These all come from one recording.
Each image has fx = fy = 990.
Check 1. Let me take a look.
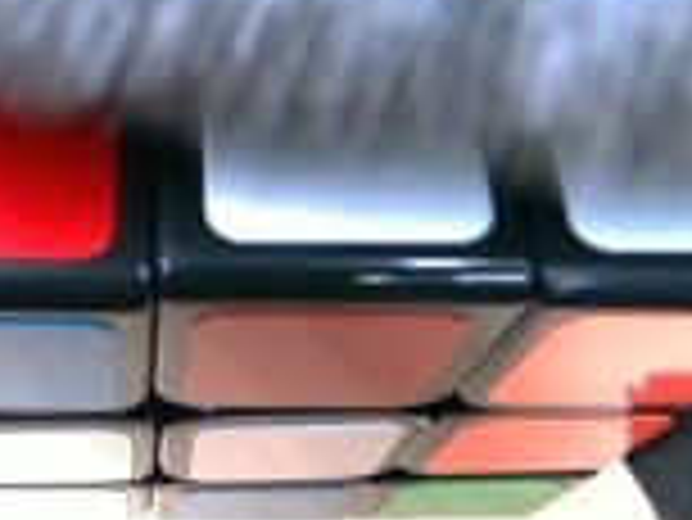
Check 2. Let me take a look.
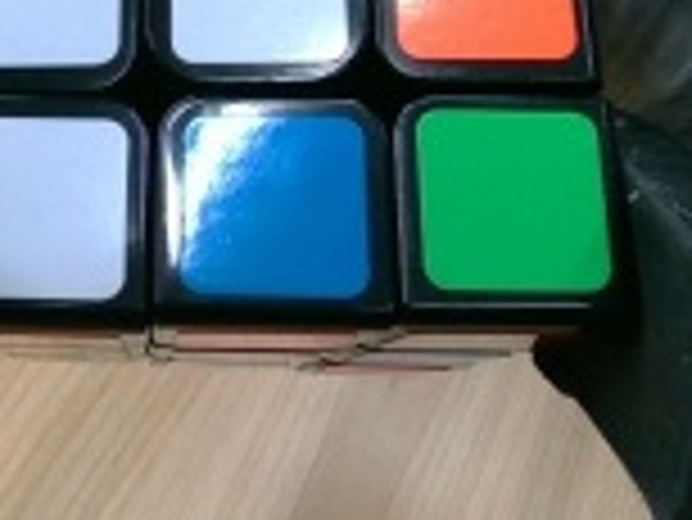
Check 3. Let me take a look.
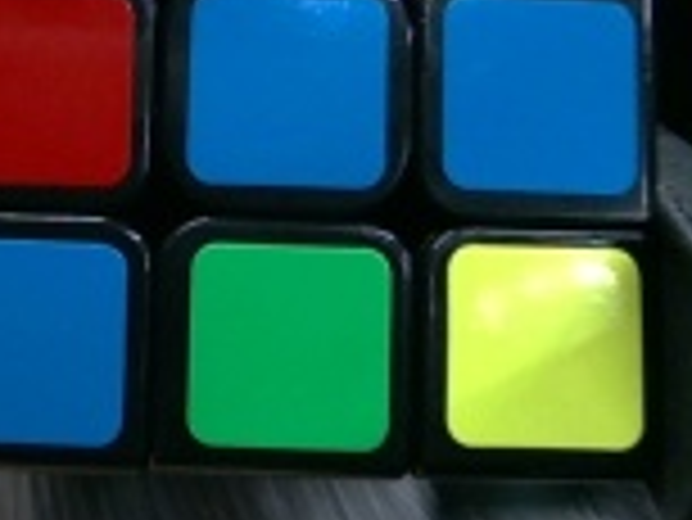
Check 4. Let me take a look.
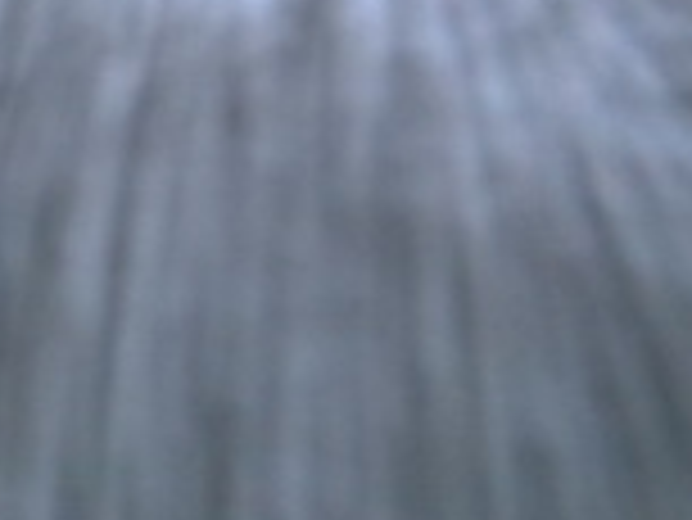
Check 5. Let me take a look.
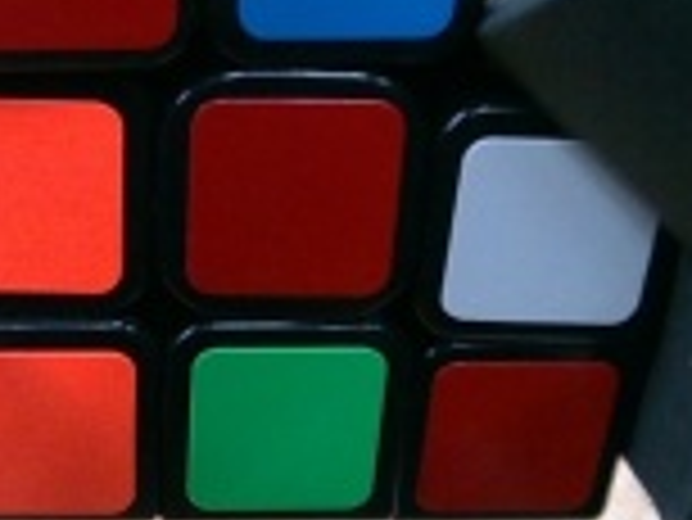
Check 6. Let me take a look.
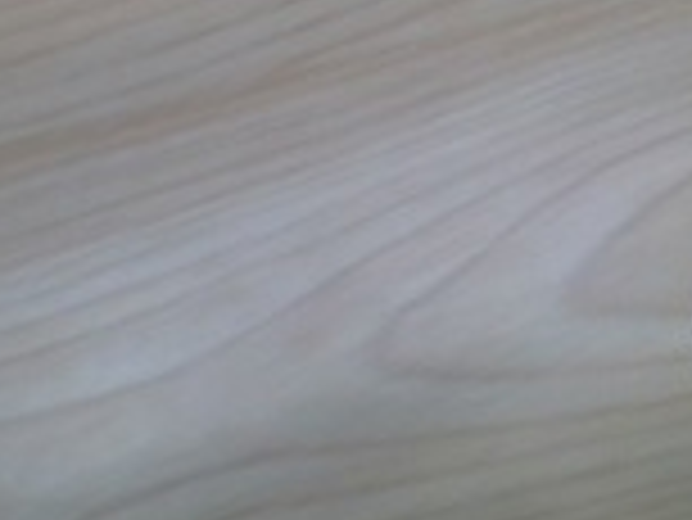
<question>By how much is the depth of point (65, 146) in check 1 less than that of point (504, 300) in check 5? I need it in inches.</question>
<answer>0.9 in</answer>
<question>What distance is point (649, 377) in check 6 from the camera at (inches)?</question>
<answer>Approx. 5.4 in</answer>
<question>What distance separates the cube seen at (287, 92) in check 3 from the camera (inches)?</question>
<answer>Approx. 3.2 in</answer>
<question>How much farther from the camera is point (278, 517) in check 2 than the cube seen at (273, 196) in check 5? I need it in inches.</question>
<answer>6.2 in</answer>
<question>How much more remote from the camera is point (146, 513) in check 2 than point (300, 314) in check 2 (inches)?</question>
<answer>Approx. 6.2 in</answer>
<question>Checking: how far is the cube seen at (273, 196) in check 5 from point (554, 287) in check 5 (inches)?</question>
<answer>Approx. 1.0 in</answer>
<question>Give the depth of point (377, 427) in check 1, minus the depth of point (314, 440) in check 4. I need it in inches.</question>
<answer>1.1 in</answer>
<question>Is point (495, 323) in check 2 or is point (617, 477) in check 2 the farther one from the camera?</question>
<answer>Point (617, 477) in check 2</answer>
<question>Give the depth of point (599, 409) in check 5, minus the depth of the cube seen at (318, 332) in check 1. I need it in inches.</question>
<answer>0.9 in</answer>
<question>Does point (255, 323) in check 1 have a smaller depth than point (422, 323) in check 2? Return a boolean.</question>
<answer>True</answer>
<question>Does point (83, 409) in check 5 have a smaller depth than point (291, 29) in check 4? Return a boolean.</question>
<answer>False</answer>
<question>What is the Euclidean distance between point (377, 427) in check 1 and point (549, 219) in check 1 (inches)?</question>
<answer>Approx. 1.0 in</answer>
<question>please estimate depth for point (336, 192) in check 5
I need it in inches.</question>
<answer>Approx. 3.1 in</answer>
